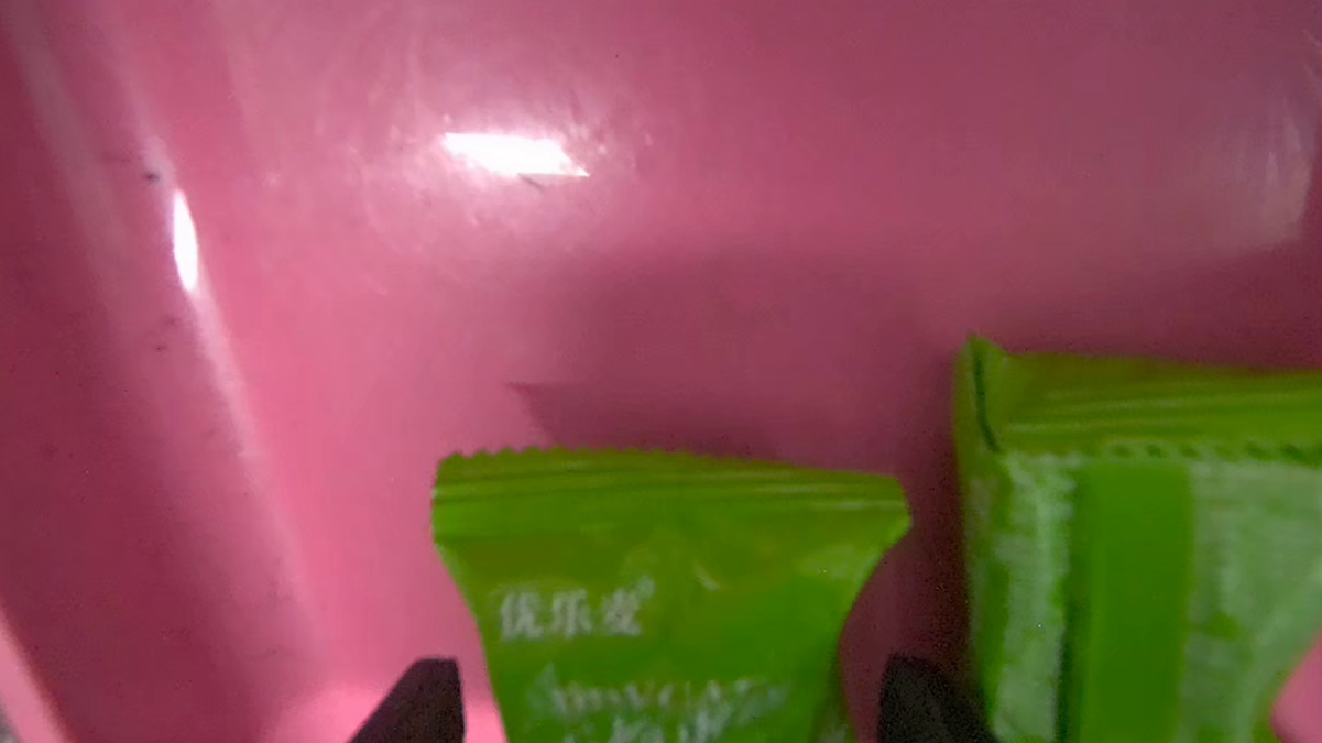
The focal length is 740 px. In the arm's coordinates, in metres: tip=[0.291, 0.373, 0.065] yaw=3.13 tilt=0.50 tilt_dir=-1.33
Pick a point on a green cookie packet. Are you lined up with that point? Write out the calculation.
Green cookie packet: pixel (657, 653)
Going straight down, the gripper lands at: (671, 697)
Offset right in the image ~ 0.001 m
Offset up in the image ~ 0.012 m
Image right, in the arm's axes = (cos(yaw), sin(yaw)) = (cos(3.13), sin(3.13)) = (-1.000, 0.012)
Image up, in the arm's axes = (-sin(yaw), cos(yaw)) = (-0.012, -1.000)
Move = offset right * image right + offset up * image up = 0.001 * (-1.000, 0.012) + 0.012 * (-0.012, -1.000) = (-0.001, -0.012) m
New position = tip + move = (0.291, 0.373) + (-0.001, -0.012) = (0.290, 0.361) m
Distance to move = sqrt((-0.001)**2 + (-0.012)**2) = 0.012 m
Lined up (within 0.02 m)? 0.012 < 0.02, so yes
